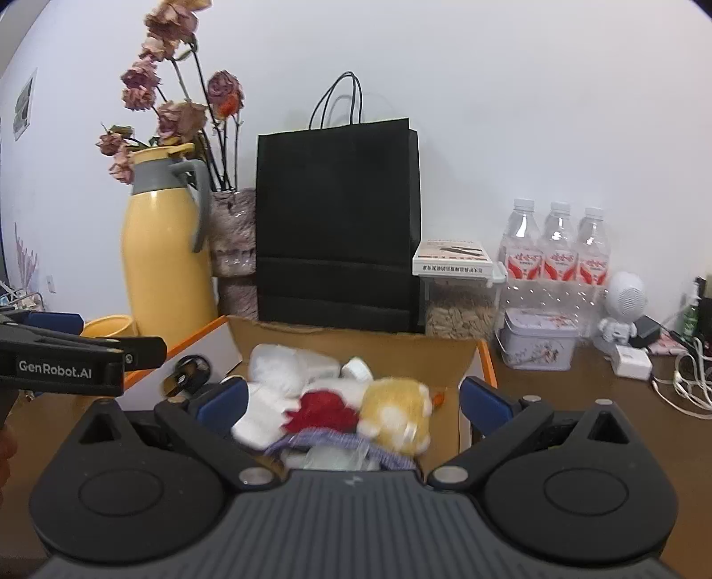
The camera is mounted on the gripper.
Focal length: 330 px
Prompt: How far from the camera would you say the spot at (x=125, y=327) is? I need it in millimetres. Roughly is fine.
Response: 369 millimetres

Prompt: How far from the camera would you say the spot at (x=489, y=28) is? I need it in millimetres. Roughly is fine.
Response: 386 millimetres

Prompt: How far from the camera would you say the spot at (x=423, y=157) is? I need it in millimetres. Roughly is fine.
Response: 500 millimetres

